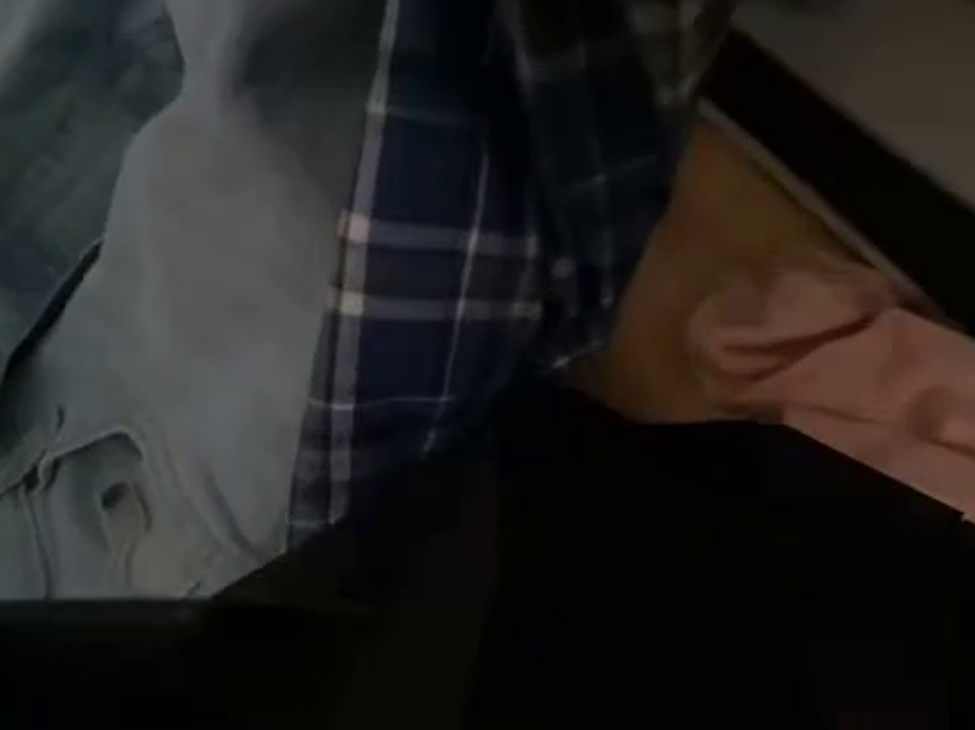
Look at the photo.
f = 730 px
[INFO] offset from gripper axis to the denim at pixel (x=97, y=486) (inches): left by 6.9 / down by 3.5
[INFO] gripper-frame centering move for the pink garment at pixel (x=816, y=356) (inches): right by 3.3 / down by 1.8
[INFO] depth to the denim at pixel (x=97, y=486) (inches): 10.3
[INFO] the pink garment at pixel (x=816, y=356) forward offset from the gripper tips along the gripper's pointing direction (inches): 5.7
